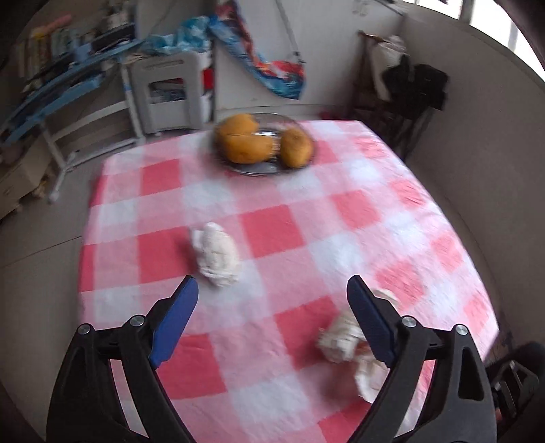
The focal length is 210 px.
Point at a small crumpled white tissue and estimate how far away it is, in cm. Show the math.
Position in the image: (216, 254)
Endpoints: (195, 260), (237, 249)
Size in pixels = sqrt((237 - 195)^2 + (260 - 249)^2) = 43 px
Real size ≈ 4.0 cm
Distance from the camera = focal length * real size / size in pixels = 210 * 4.0 / 43 = 19.5 cm
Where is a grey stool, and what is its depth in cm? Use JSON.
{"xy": [170, 95], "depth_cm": 79.2}
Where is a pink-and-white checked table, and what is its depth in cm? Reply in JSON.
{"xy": [266, 232], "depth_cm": 21.8}
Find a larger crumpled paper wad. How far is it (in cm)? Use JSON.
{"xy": [354, 344], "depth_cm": 13.8}
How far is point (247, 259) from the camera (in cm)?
19.8
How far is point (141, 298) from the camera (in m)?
0.157
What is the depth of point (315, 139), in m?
0.328
